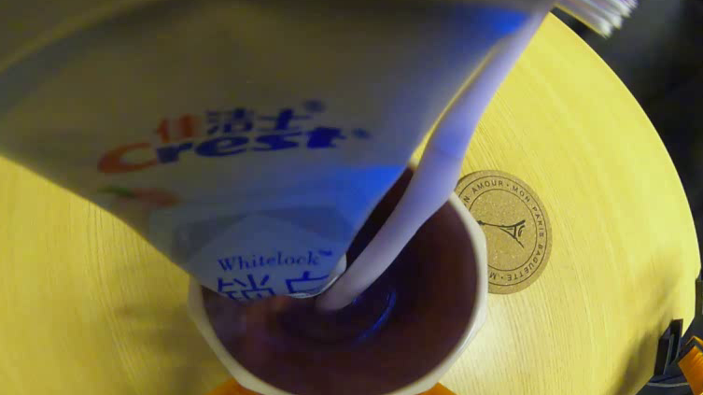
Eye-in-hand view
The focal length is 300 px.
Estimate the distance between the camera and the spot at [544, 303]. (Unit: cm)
17.1
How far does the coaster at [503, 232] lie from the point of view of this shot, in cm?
18.4
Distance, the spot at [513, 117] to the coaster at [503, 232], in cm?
11.4
